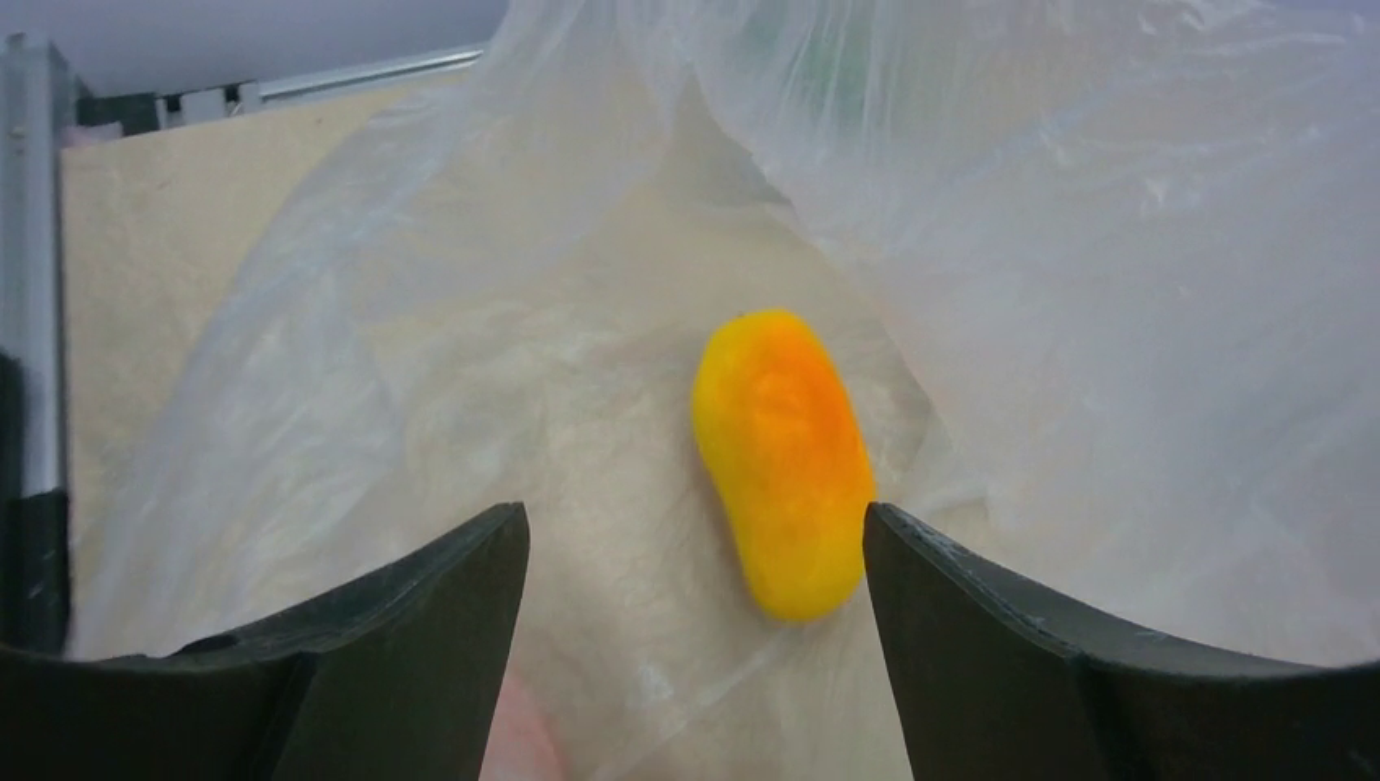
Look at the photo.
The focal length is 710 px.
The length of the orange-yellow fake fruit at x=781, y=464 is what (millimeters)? Around 115 millimeters, longest side.
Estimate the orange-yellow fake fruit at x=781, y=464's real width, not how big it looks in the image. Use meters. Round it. My estimate is 0.06 meters.
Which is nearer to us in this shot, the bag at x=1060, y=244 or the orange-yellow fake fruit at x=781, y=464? That would be the orange-yellow fake fruit.
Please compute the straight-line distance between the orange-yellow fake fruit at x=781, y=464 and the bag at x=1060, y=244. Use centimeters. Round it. Best guess: 22 centimeters.
